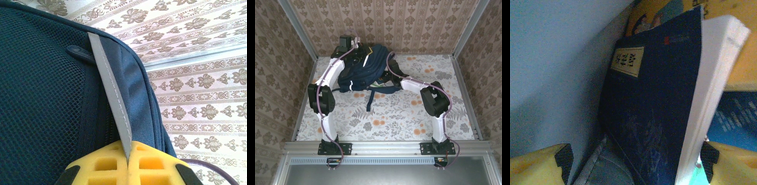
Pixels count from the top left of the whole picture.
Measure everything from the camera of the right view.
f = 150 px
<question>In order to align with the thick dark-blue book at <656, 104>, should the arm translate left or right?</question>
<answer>Right</answer>
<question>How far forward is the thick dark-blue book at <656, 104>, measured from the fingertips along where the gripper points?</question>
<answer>0.027 metres</answer>
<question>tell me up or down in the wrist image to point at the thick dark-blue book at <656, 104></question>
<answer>Up</answer>
